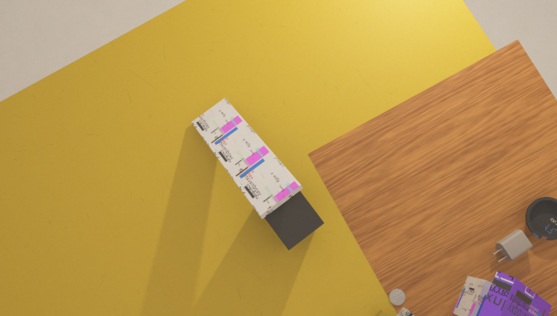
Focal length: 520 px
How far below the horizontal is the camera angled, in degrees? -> About 82 deg
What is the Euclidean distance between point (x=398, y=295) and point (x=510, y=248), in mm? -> About 178 millimetres
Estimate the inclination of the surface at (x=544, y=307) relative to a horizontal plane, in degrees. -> About 45 deg
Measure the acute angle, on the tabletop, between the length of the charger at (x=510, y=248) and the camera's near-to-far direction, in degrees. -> About 57 deg
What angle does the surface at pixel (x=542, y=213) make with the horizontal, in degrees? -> About 0 deg
